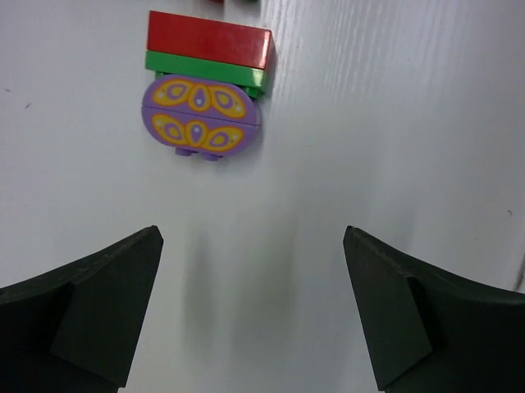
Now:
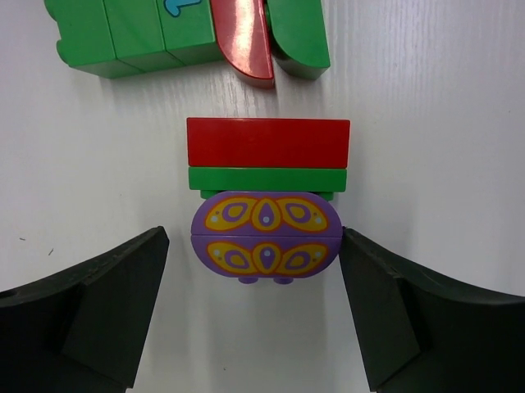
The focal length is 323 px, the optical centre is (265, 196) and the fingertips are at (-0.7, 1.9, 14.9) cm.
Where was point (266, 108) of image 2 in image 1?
[212, 17]
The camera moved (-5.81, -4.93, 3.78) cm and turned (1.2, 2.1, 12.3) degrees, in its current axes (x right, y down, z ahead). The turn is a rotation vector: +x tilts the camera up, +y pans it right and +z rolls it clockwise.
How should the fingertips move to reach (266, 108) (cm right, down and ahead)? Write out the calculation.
Match in image 1: (212, 17)
Lens distortion: small
With the camera's turn undone = (212, 17) rotated by (-1.2, -2.1, -12.3) degrees = (164, 41)
Disparity in x = 164 - 266 = -102 px
Pixels from centre = 164 - 265 = -101 px
Depth = (focal length · move right - pixels from centre · move ahead) / disparity = (323 · (-5.81) - (-101) · 3.78) / (-102) = (-1876.63 - (-381.78)) / (-102) = -1494.85 / (-102) = 14.7 cm
Right of the camera = (x - centre x) · depth / focal length = (266 - 265) · 14.7 / 323 = 0.0 cm
Down from the camera = (y - centre y) · depth / focal length = (108 - 196) · 14.7 / 323 = -4.0 cm
From the fingertips = (right, down, depth) - fingertips = (0.0, -4.0, 14.7) - (-0.7, 1.9, 14.9) = (0.7, -5.9, -0.2) cm
Would the fingertips close on that exact spot? no
